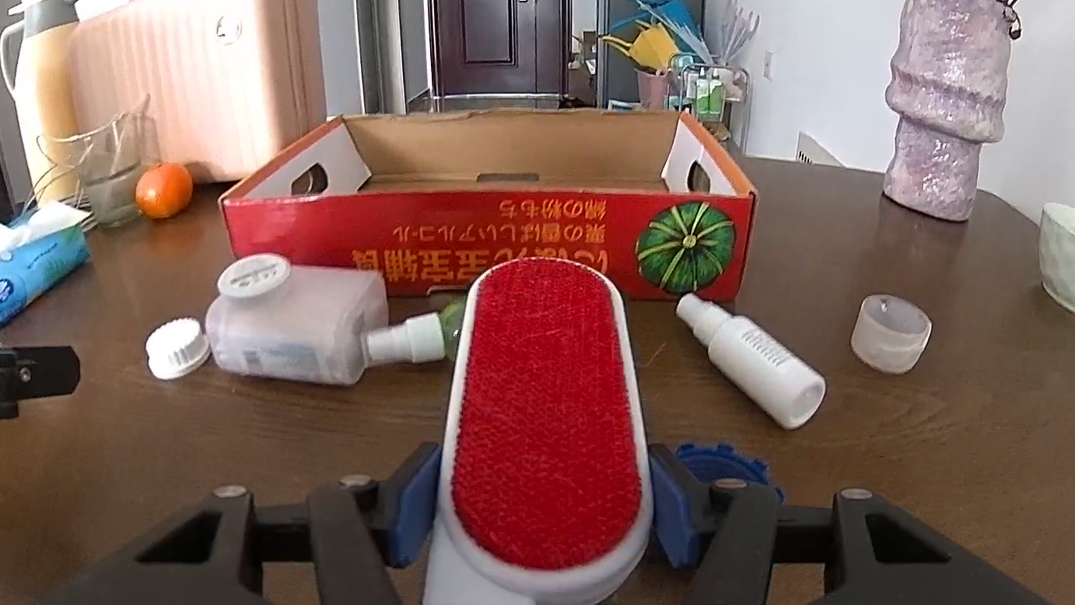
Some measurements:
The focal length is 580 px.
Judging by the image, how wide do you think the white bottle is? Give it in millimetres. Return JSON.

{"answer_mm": 30}

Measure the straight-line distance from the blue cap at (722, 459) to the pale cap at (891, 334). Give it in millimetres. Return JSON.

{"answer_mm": 144}

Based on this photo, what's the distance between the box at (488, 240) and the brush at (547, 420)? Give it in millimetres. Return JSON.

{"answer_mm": 207}

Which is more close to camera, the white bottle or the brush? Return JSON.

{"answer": "brush"}

